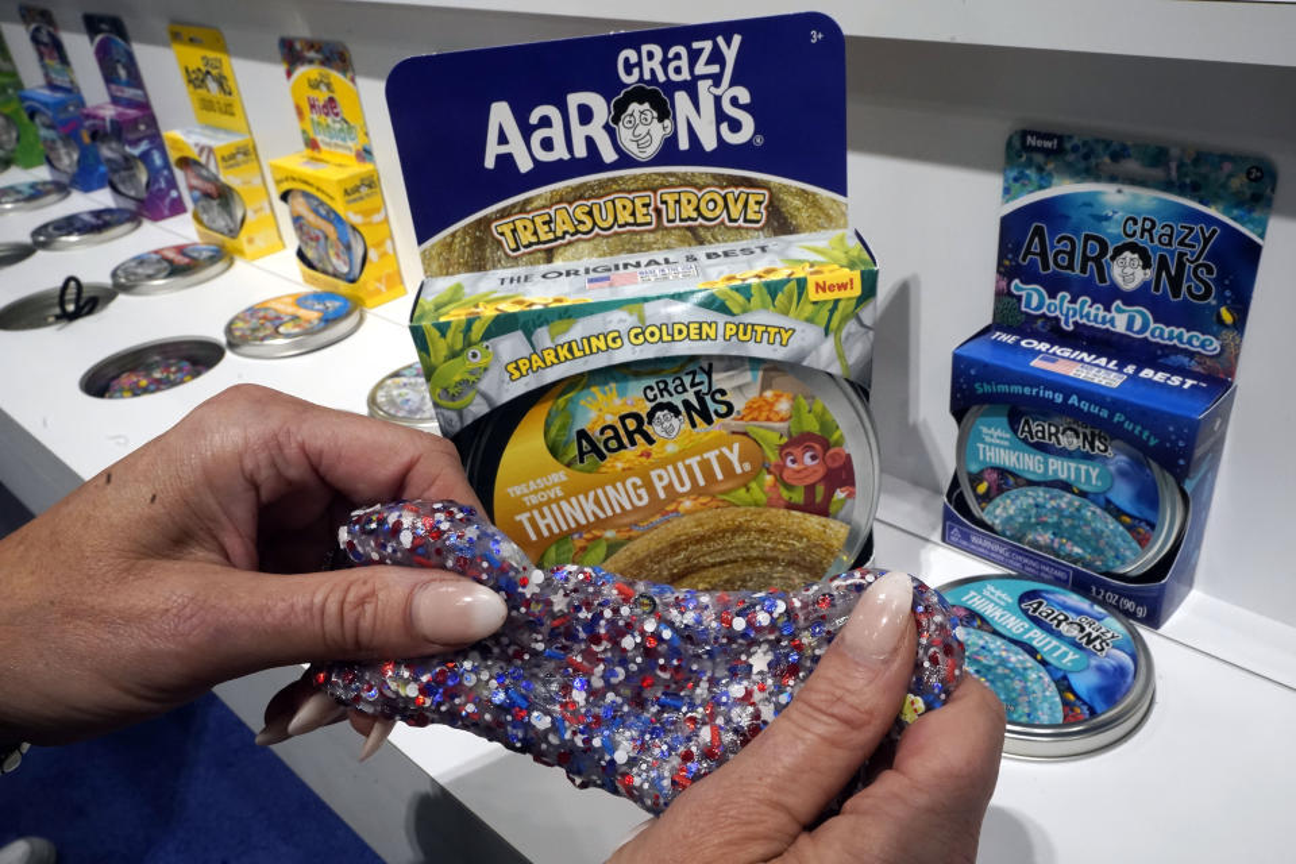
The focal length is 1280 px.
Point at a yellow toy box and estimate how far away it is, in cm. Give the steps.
Pixel: (335, 181)
Edges: (308, 41), (359, 303)
Size in the image = √((359 - 308)² + (303 - 41)²) = 267 px
True size ≈ 15.2 cm
Distance = focal length × true size / size in the image = 1280 × 15.2 / 267 = 72.9 cm
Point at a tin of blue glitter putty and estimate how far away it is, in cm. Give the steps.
Pixel: (1052, 664)
Edges: (949, 583), (1133, 729)
Size in the image = √((1133 - 949)² + (729 - 583)²) = 235 px
True size ≈ 8.0 cm
Distance = focal length × true size / size in the image = 1280 × 8.0 / 235 = 43.6 cm
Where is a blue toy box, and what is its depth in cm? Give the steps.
Pixel: (1106, 362)
Edges: (1065, 585), (1146, 147)
Size in the image = √((1146 - 1065)² + (585 - 147)²) = 445 px
True size ≈ 15.3 cm
Distance = focal length × true size / size in the image = 1280 × 15.3 / 445 = 44.0 cm
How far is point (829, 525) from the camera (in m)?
0.453
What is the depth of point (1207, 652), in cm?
45.3
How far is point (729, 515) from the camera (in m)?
0.451
